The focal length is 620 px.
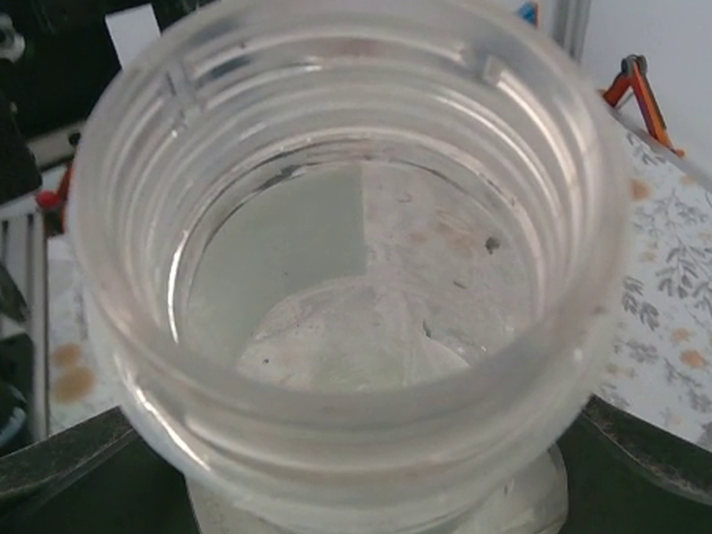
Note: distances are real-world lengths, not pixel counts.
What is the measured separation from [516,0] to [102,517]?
86.8cm

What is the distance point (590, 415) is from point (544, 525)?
0.071 ft

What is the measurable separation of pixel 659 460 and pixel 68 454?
0.265 feet

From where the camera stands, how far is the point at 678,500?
0.219 ft

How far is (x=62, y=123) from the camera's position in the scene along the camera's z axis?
251 mm

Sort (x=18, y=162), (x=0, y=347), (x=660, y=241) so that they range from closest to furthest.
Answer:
1. (x=18, y=162)
2. (x=0, y=347)
3. (x=660, y=241)

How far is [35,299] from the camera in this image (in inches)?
26.10

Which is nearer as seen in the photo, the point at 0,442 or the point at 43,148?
the point at 43,148

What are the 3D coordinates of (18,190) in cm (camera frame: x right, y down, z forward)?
(-12.6, -2.8, 23.6)

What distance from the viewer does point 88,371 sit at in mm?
586

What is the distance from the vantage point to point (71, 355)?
60.1 centimetres

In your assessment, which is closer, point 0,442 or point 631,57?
point 0,442

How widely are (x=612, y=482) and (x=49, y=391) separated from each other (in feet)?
1.928

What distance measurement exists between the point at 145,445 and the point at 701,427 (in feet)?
1.616

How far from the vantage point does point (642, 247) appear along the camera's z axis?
616 millimetres

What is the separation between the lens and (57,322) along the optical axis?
0.636 metres

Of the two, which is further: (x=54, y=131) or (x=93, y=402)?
(x=93, y=402)

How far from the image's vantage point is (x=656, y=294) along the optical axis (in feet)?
1.871

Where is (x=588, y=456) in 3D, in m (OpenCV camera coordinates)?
(0.037, 0.030, 0.097)

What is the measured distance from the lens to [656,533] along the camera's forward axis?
0.237 feet

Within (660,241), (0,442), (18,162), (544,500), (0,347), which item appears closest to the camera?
(544,500)

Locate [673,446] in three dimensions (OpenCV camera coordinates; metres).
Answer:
(0.046, 0.026, 0.087)

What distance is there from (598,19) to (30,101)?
779 mm
